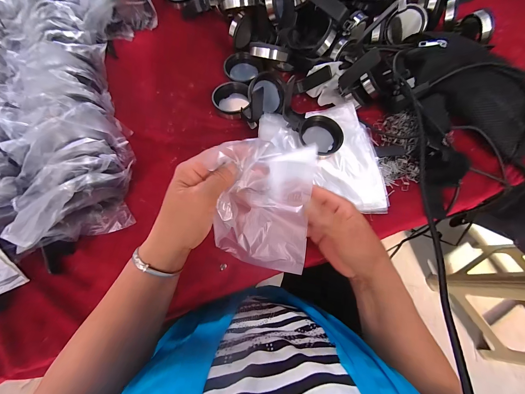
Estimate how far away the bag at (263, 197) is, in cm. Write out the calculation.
Edge pixels: (261, 138), (261, 267)
Real span ≈ 13.9 cm
Span in pixels = 267 - 138 = 129 px
Focal length ≈ 230 px
Depth = focal length × real span / span in pixels = 230 × 13.9 / 129 = 24.8 cm
